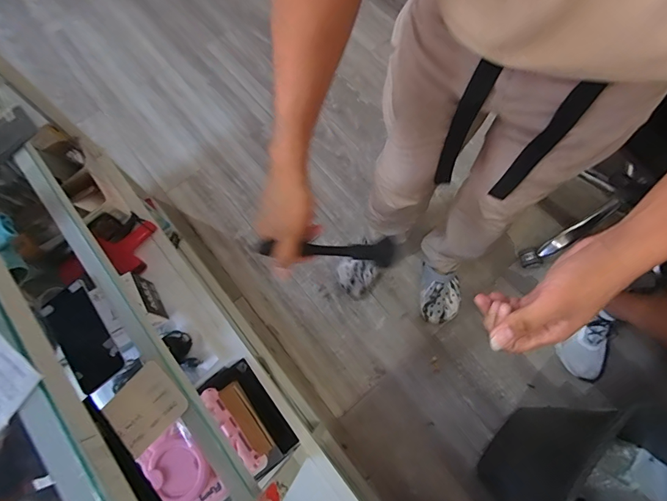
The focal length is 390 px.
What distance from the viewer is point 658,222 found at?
0.326 metres

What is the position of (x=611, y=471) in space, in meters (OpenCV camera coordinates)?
(0.531, 0.423, 0.747)

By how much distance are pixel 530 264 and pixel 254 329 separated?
0.837 meters

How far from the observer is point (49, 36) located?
147.6 cm

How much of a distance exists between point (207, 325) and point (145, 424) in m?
0.400

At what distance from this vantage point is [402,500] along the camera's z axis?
0.975 meters

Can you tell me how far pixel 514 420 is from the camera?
3.308ft

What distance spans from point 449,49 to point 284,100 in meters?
0.241

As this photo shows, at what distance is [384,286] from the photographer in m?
1.184

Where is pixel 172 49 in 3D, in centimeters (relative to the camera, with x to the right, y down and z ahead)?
(-61.3, -76.4, 149.1)

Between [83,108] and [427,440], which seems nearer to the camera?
[427,440]

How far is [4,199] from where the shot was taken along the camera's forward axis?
2.638 ft

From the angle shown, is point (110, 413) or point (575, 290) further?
point (110, 413)

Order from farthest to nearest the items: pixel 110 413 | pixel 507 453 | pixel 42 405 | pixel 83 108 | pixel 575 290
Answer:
pixel 83 108, pixel 507 453, pixel 110 413, pixel 575 290, pixel 42 405

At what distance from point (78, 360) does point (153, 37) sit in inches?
55.39

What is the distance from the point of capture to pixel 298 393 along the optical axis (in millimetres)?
1080

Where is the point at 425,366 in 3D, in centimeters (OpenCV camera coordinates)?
(26.2, 33.0, 111.5)

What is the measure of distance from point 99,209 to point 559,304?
2.949ft

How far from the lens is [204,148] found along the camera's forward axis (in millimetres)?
1377

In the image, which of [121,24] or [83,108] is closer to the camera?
[83,108]

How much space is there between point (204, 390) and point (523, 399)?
2.716 feet

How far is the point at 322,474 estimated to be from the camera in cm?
75.4

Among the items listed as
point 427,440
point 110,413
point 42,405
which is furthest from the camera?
point 427,440
